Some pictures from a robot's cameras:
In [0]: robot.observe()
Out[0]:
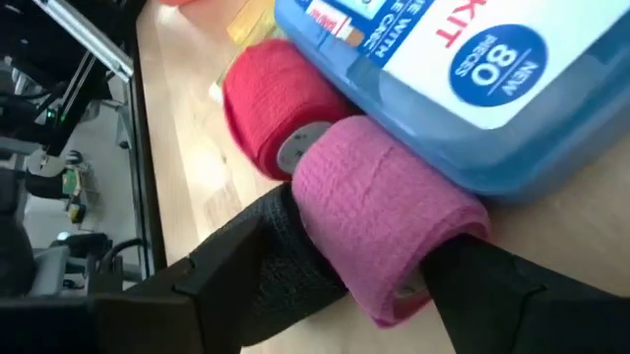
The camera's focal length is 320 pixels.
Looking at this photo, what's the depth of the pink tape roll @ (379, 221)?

3.4 in.

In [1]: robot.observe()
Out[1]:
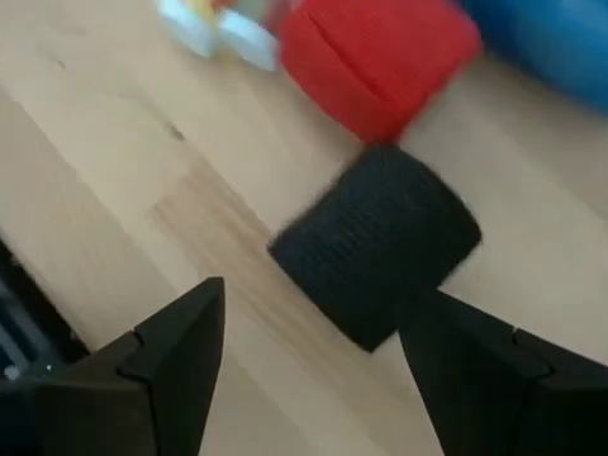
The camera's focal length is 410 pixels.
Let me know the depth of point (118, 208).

7.0 in.

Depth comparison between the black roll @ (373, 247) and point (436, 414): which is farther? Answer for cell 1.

The black roll @ (373, 247).

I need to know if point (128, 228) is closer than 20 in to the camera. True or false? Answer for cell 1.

True.

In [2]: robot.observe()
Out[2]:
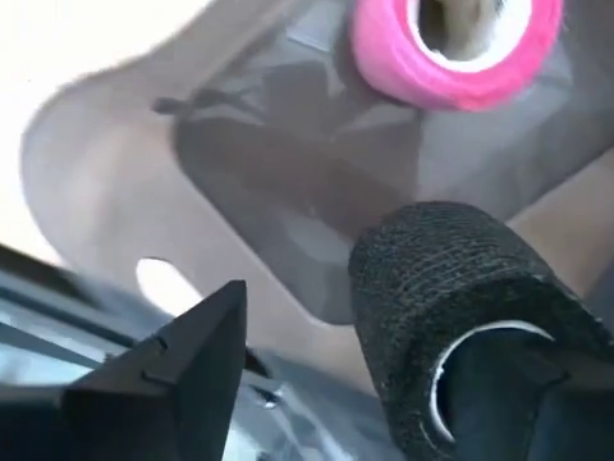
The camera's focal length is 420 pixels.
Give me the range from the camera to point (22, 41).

6.1 in.

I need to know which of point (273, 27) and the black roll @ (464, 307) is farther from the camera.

Point (273, 27).

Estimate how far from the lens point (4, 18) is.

6.0 in.

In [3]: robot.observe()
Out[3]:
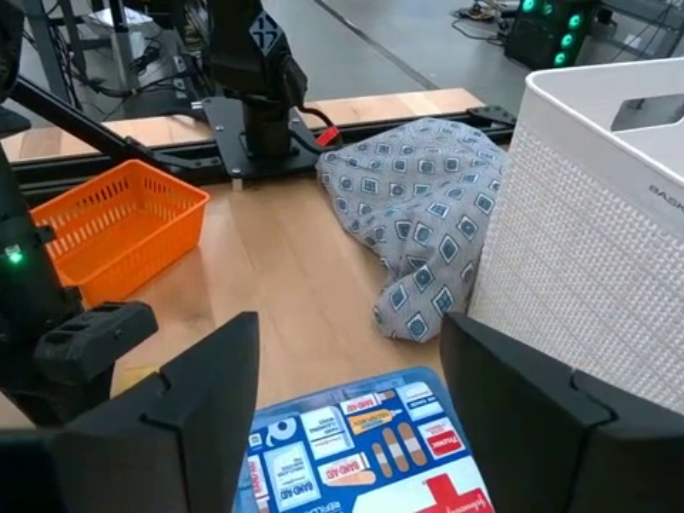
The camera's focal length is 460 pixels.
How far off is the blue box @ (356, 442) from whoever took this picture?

11.4 in.

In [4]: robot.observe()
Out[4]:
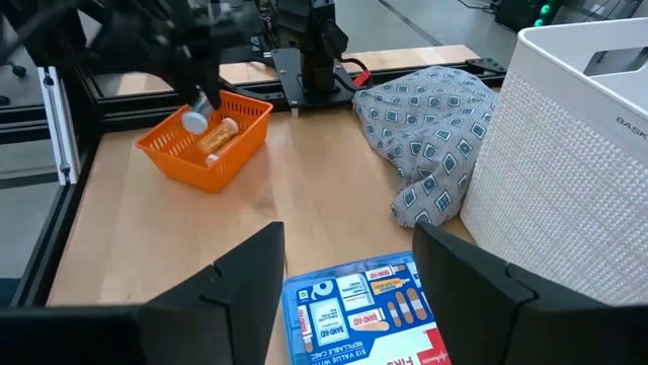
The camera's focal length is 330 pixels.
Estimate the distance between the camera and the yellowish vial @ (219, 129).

18.6 in.

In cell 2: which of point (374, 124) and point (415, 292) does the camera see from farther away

Point (374, 124).

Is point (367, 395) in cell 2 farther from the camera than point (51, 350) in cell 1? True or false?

True.

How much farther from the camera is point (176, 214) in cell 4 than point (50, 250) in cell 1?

8.5 in.

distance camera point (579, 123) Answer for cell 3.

10.2 in.

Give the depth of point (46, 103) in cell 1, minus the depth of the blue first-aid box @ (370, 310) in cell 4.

-3.8 in.

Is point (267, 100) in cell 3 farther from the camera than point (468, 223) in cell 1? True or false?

True.

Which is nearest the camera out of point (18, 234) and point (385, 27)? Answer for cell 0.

Point (385, 27).

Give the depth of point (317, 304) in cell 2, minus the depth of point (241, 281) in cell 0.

4.8 in.

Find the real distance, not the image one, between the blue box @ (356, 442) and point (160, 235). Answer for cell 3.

9.6 in.

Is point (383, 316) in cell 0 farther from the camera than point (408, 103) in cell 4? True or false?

False.

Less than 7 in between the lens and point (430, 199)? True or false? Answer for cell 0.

True.

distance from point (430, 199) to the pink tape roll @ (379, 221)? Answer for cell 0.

0.6 in.

